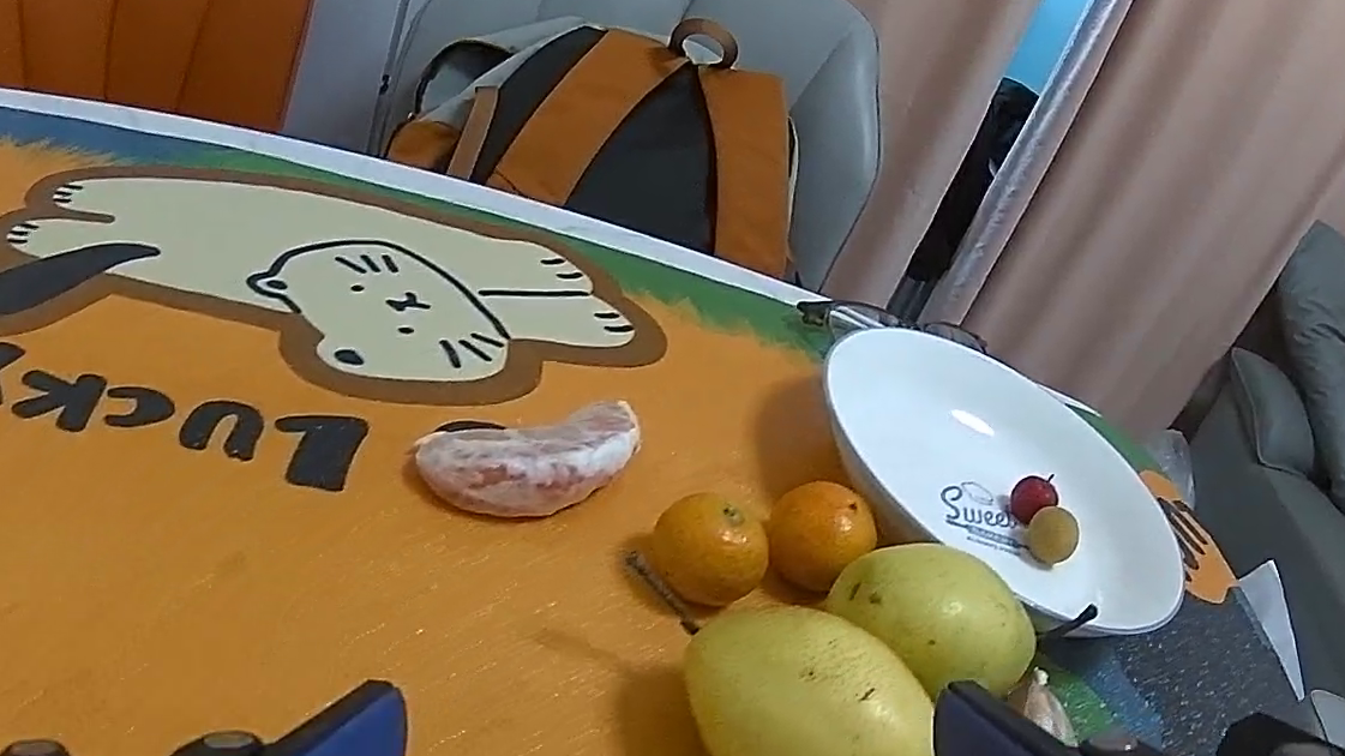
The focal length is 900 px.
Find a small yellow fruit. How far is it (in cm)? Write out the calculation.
Location: (704, 549)
Edges: (663, 515), (756, 586)
Span in pixels = sqrt((756 - 663)^2 + (586 - 515)^2) = 117 px
Real span: about 4.0 cm
Distance = focal length * real span / span in pixels = 900 * 4.0 / 117 = 30.8 cm
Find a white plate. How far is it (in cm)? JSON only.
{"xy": [937, 424], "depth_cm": 45.0}
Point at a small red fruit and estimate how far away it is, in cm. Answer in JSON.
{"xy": [1031, 495], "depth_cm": 41.6}
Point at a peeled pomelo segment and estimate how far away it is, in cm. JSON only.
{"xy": [511, 473], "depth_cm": 29.8}
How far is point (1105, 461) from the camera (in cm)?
44.9
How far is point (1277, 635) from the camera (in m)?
1.408
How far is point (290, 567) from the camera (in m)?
0.260
